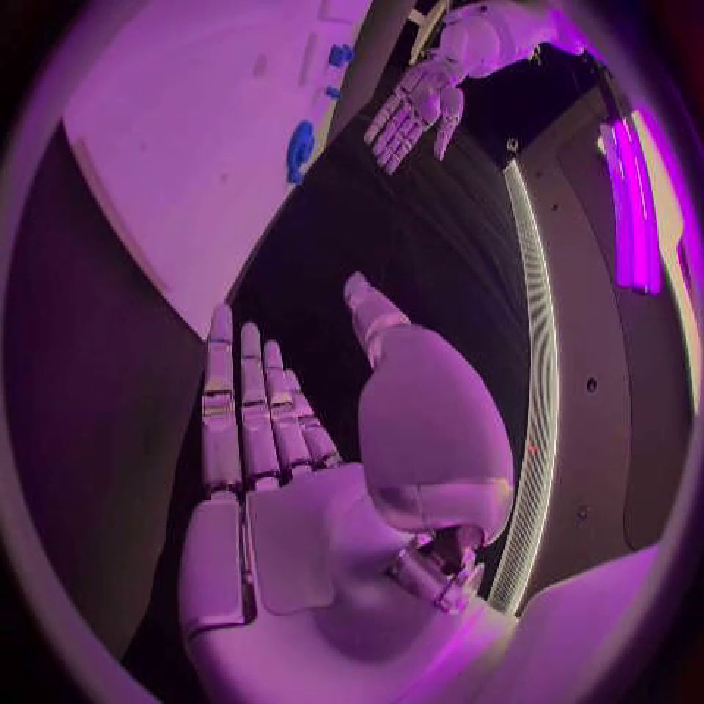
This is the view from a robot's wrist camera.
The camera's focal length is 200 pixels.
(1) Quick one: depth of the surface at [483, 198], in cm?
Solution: 126.7cm.
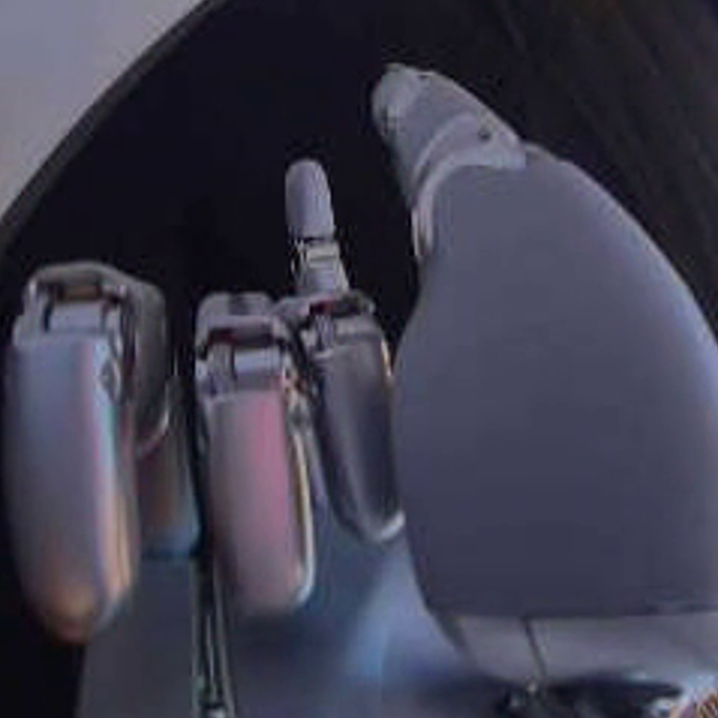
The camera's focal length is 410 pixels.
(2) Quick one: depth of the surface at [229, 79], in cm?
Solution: 23.8cm.
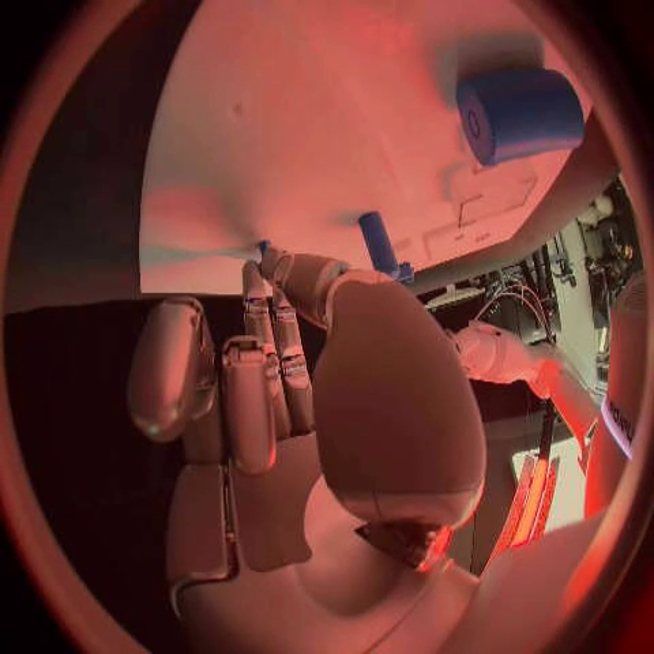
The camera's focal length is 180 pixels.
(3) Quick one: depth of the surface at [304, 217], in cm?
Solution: 12.4cm.
